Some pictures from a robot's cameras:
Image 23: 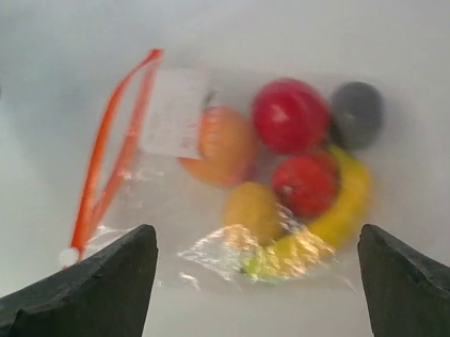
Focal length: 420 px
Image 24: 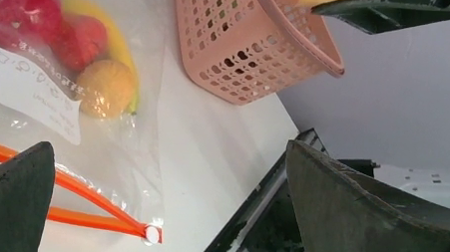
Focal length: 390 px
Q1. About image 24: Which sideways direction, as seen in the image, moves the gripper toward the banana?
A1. left

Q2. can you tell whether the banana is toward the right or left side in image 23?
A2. right

